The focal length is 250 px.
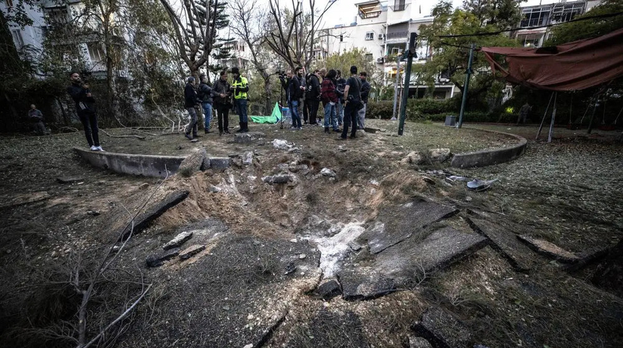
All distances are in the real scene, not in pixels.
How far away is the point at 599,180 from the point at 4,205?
984 centimetres

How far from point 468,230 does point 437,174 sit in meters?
2.09

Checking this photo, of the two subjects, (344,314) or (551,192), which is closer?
(344,314)

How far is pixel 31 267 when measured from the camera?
2.73 m

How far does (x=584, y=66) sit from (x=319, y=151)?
727cm

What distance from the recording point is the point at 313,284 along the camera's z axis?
2320 millimetres

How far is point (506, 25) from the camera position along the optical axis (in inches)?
713

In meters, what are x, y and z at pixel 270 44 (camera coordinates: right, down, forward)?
(-1.76, -5.60, 10.99)

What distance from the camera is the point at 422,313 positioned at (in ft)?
6.07

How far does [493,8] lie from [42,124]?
1049 inches

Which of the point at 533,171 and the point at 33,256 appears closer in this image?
the point at 33,256

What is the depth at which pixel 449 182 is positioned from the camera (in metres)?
4.30

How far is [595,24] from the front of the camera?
10.6m

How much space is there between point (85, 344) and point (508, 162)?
7.46 metres

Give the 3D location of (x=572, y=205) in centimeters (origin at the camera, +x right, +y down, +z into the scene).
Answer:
(357, 43, 347)

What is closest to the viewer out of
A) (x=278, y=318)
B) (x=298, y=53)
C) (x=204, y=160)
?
(x=278, y=318)

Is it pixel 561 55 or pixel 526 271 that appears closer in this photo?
pixel 526 271

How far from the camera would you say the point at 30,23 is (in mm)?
8812

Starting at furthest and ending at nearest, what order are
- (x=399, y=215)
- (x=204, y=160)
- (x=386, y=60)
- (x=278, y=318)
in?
(x=386, y=60) > (x=204, y=160) > (x=399, y=215) > (x=278, y=318)

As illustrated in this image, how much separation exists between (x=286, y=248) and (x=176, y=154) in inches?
161

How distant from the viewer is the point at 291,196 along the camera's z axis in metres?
4.59

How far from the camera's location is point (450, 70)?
17344mm

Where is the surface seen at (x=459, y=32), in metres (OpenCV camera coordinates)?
(9.10, -8.74, 15.66)
